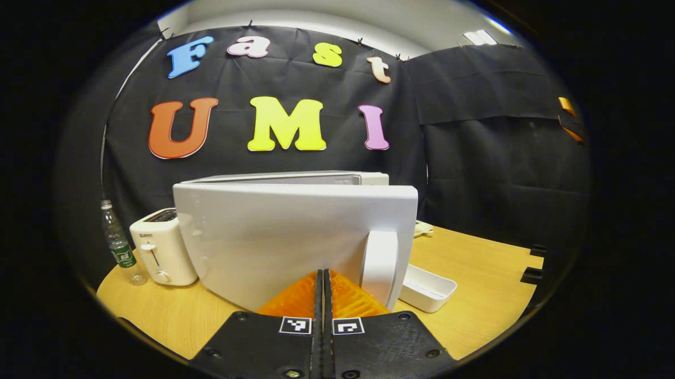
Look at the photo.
**From the camera's point of view, how much farther is the point at column 374, row 94 than the point at column 284, row 214 in centimeters? Roughly is fine.**
81 cm

**Camera-to-point at column 414, row 113 range in centimeters? Roughly is fine.**
114 cm

**How far back from the lens is the white tray near column 426, row 281 in centimeters? Roughly is fine.**
28 cm

